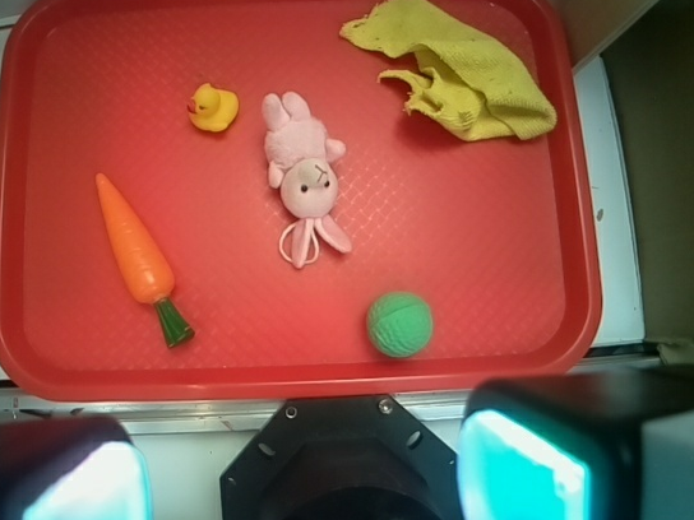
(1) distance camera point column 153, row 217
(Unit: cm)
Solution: 27 centimetres
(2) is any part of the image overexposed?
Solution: Yes, the bright cyan-white patches on the gripper at the bottom are blown out.
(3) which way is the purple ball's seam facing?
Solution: The ball is green, not purple, and its seam is on the upper side.
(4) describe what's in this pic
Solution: A wrist camera view of a tray holding a toy carrot, a small rubber duck, a plush bunny, a textured ball and a crumpled cloth, with the gripper at the bottom edge.
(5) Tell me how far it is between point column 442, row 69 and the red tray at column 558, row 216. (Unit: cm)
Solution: 13 centimetres
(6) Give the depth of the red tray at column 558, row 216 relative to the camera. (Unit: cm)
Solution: 30 centimetres
